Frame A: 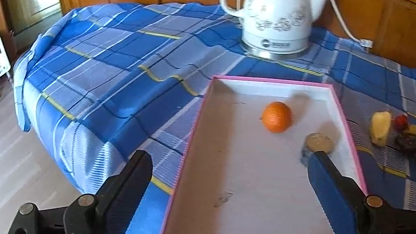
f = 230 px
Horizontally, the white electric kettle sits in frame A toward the right.
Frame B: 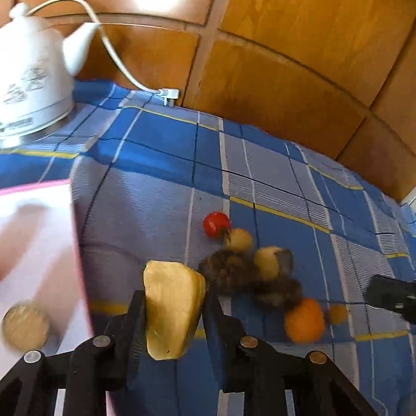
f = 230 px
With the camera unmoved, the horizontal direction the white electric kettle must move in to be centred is right.
